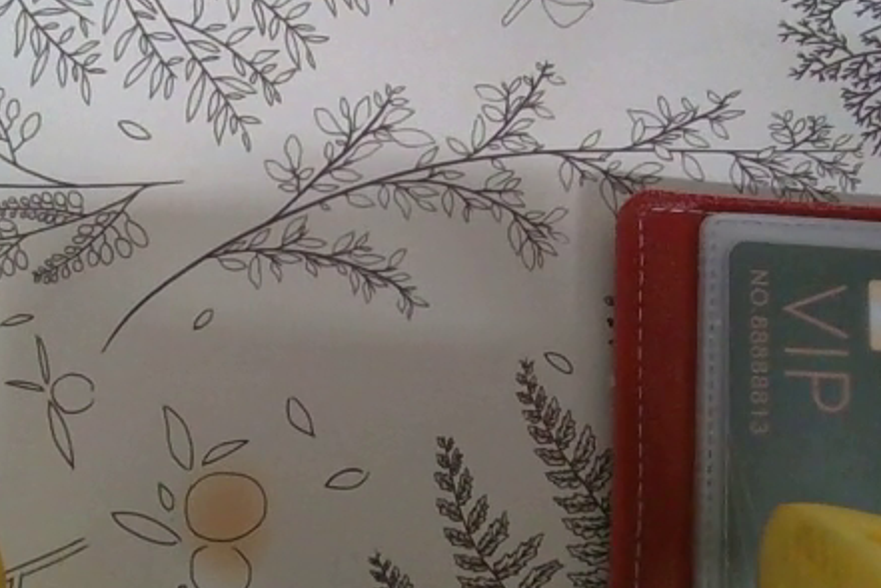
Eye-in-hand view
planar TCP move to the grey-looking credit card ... 7.2 cm to the right, 1.0 cm up
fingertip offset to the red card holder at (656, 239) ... 4.3 cm to the right, 2.2 cm up, 4.1 cm forward
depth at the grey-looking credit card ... 11.9 cm
